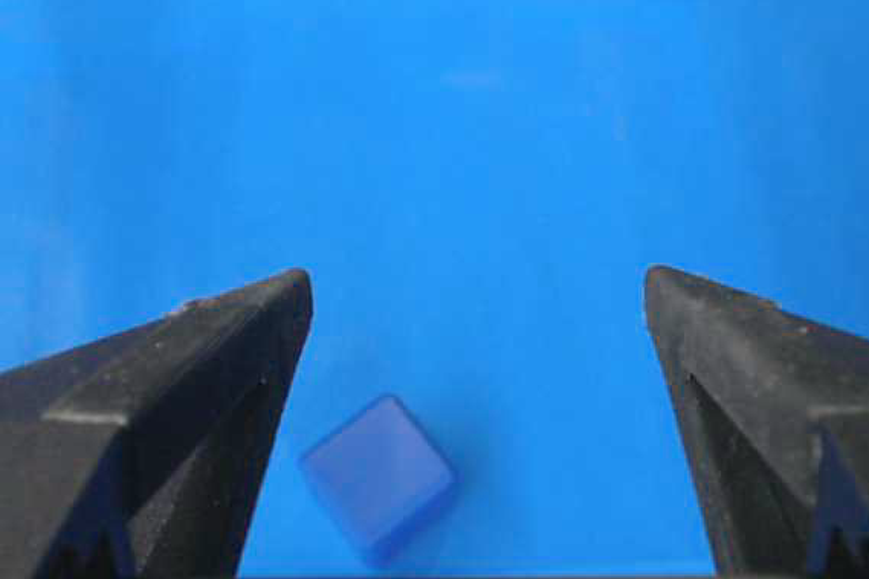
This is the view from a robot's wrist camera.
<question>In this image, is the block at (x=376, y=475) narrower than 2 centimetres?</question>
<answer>no</answer>
